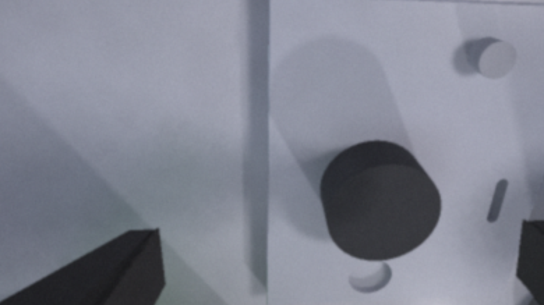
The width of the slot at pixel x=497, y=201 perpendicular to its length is 6 millimeters.
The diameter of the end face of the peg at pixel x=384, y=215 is 47 millimeters.
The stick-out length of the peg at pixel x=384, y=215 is 21 millimeters.
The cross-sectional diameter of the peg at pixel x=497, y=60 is 15 millimeters.
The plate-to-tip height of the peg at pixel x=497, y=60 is 9 millimeters.
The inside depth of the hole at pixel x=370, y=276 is 4 millimeters.
